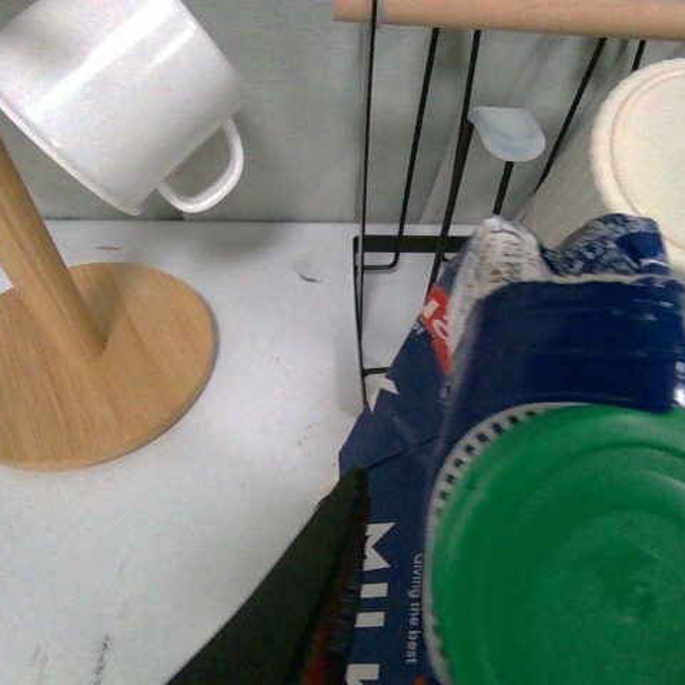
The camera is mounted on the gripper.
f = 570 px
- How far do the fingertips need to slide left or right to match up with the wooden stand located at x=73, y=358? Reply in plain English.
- Lining my fingers up with the wooden stand takes a sideways move of 161mm left.
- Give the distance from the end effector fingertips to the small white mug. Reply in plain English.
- The Euclidean distance from the gripper fingertips to the small white mug is 165mm.
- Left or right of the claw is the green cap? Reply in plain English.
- Measured against the claw, the green cap lies right.
